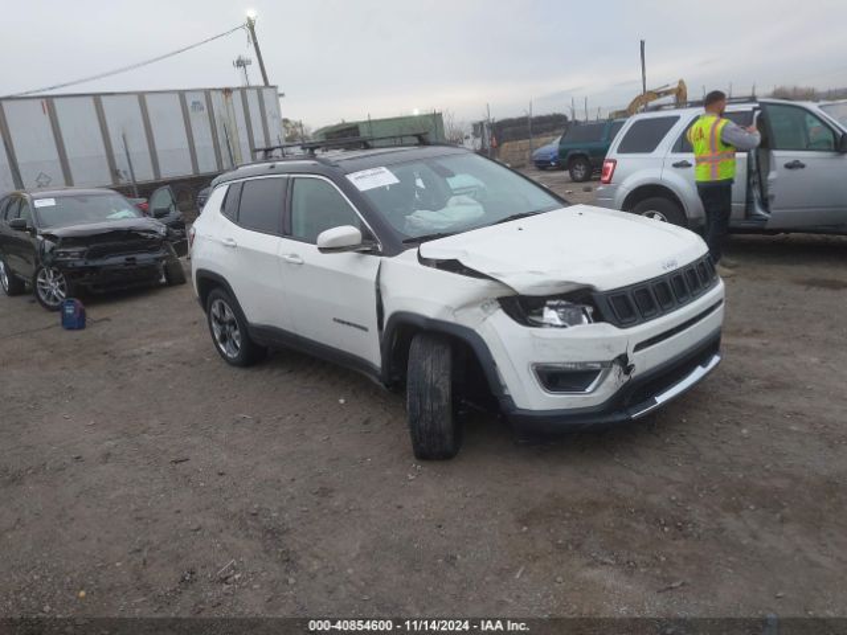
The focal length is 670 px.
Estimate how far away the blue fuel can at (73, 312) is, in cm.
777.7
